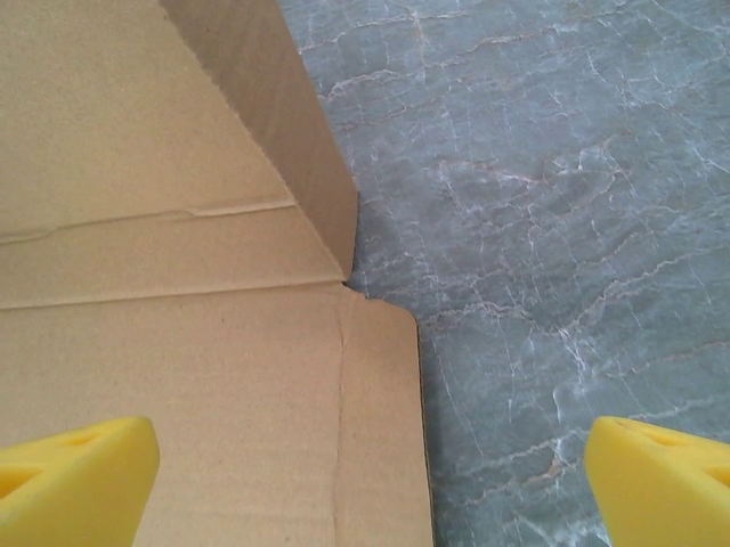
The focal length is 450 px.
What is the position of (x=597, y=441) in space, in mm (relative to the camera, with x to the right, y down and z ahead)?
(46, 35, 89)

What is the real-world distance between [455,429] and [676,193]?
14.0 cm

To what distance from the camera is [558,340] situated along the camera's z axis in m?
0.185

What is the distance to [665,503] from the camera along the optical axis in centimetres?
7.0

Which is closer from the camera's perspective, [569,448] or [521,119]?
[569,448]

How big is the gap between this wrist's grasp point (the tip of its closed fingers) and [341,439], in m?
0.109

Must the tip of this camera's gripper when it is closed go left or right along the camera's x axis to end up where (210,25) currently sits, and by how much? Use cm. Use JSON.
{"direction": "left", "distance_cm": 4.1}

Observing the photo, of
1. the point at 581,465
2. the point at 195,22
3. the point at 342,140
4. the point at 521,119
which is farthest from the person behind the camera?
the point at 342,140

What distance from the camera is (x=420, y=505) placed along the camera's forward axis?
6.98 inches

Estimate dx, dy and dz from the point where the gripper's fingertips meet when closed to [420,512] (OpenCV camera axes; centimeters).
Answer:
(2.0, 6.2, 8.3)

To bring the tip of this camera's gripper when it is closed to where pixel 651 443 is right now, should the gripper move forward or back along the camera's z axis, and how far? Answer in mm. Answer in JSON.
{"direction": "back", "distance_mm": 18}

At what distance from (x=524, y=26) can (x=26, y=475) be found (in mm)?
274

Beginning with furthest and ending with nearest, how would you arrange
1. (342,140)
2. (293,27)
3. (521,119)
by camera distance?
(293,27) > (342,140) > (521,119)

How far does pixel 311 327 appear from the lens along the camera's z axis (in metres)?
0.215

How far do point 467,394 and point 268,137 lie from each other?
0.128 m

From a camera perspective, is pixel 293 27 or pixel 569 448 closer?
pixel 569 448

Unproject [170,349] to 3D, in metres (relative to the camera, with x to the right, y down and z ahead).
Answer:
(-0.103, 0.041, 0.230)

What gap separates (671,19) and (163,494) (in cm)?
33.6

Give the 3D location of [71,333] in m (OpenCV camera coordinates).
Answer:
(-0.169, 0.036, 0.250)

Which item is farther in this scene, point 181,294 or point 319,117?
point 181,294

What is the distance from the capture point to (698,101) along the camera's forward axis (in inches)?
7.97

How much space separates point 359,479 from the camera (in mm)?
187

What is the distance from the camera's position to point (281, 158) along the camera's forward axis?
0.152 meters

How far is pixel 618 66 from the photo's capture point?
218mm

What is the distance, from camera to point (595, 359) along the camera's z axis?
0.179 meters

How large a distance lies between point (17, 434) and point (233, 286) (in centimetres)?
14.2

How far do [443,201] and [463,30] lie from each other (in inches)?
4.24
